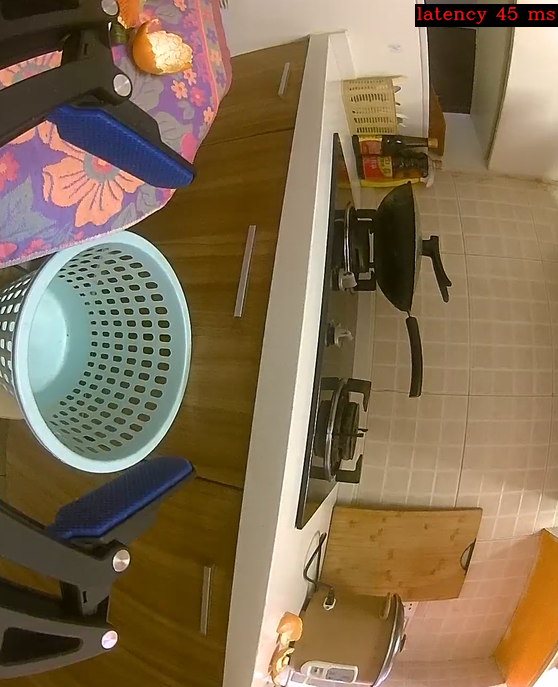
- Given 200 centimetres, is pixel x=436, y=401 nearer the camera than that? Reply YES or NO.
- YES.
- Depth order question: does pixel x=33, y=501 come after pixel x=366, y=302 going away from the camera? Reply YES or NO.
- NO.
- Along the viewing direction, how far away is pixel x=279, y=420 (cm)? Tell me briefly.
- About 38.9 centimetres from the camera.
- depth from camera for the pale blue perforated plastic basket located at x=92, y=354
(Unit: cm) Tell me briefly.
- Approximately 49.8 centimetres.
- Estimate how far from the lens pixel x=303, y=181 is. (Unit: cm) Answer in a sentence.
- The depth is 45.7 centimetres.
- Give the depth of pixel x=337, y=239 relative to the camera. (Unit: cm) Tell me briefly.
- Looks like 56.7 centimetres.
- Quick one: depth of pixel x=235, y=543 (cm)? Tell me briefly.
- Estimated at 38.6 centimetres.
